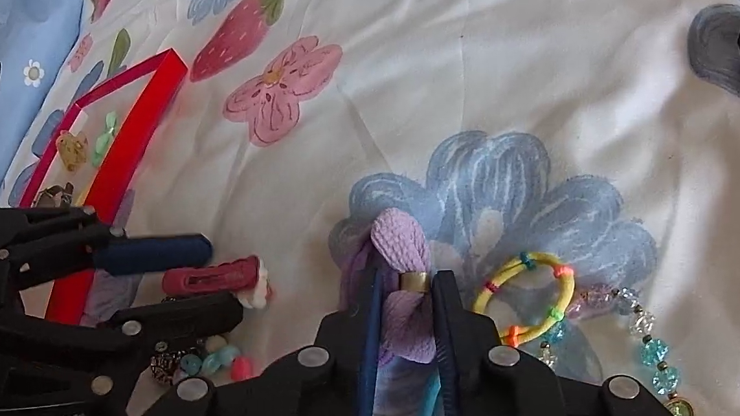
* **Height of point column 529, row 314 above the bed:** 0.00 m
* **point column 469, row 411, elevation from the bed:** 0.04 m
